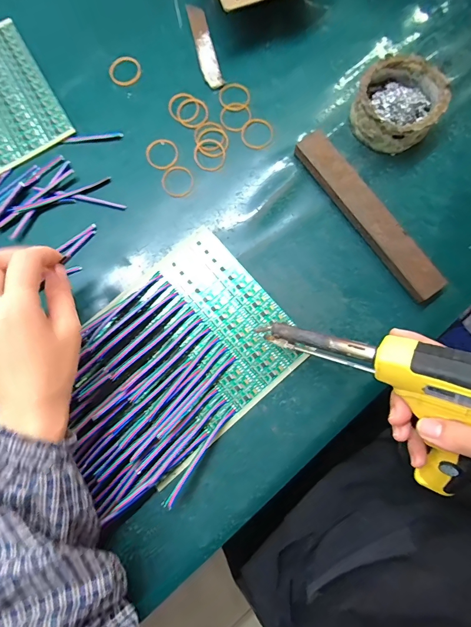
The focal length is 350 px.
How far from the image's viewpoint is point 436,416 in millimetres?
243

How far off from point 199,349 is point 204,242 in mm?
107

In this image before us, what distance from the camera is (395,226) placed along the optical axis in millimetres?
338

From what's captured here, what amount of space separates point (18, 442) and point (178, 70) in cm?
39.3

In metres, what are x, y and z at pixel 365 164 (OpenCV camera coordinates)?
(0.137, -0.157, 0.371)

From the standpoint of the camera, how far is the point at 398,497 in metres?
0.343

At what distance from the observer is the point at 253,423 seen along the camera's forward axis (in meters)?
0.325

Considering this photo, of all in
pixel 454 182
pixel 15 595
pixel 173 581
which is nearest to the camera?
pixel 15 595

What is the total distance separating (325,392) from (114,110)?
366 millimetres

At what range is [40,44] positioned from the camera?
1.293ft

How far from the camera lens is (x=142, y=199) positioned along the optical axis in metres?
0.364

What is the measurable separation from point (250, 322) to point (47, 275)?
0.177 metres

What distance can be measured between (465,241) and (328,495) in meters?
0.309

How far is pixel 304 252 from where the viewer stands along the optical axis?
35.3 centimetres

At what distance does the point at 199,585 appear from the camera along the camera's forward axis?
1136 mm

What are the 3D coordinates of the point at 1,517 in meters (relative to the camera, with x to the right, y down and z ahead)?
(-0.146, 0.127, 0.220)

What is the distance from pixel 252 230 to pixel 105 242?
0.151m

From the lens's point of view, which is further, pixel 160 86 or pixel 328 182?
pixel 160 86

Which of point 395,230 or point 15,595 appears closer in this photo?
point 15,595

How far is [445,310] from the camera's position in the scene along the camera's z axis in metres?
0.336

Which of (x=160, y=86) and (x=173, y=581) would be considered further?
(x=160, y=86)

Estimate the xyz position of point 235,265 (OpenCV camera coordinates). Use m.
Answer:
(0.000, -0.047, 0.348)

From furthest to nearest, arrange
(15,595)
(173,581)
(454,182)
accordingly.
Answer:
(454,182) → (173,581) → (15,595)
